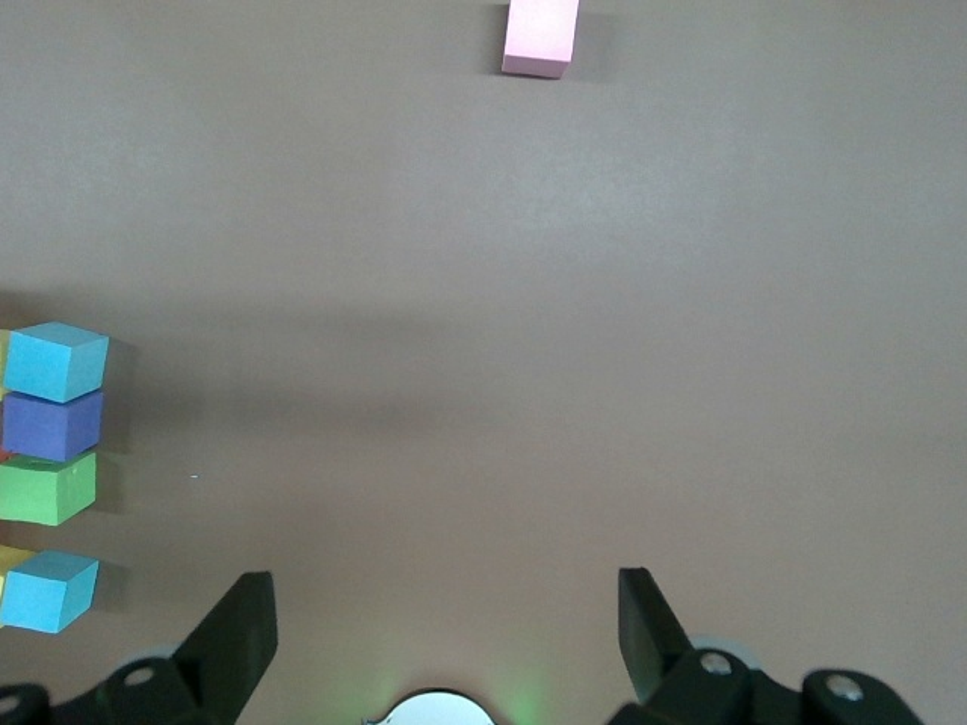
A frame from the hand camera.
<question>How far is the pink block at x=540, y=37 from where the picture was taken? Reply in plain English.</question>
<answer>About 19.9 inches from the camera.</answer>
